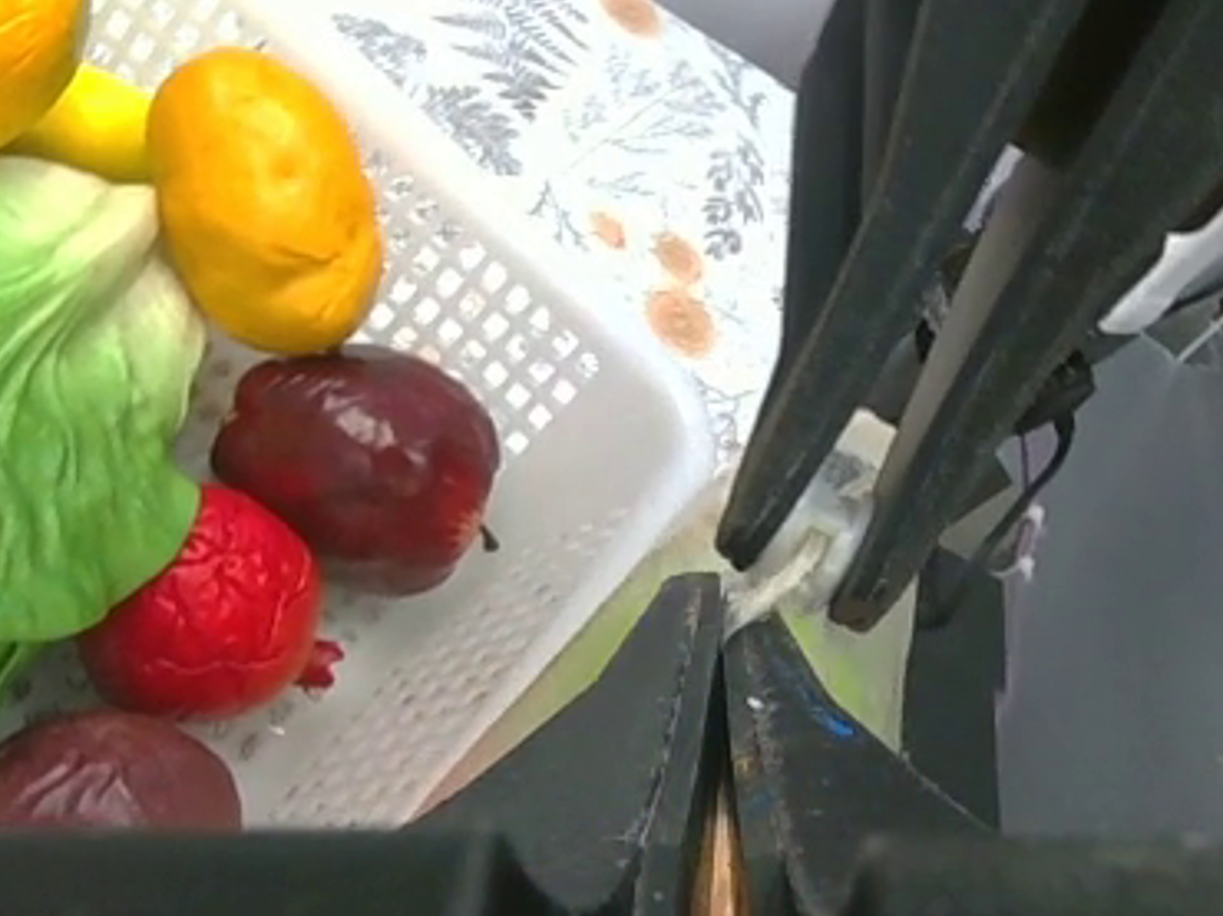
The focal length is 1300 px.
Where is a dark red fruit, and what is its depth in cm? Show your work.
Location: (365, 444)
Edge pixels: (264, 364), (471, 543)
Size in the image = sqrt((471 - 264)^2 + (543 - 364)^2) = 274 px
True size: about 8.2 cm
Depth = focal length * true size / size in the image = 1300 * 8.2 / 274 = 38.9 cm
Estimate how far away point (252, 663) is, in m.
0.342
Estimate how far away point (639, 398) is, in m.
0.423
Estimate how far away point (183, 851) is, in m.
0.033
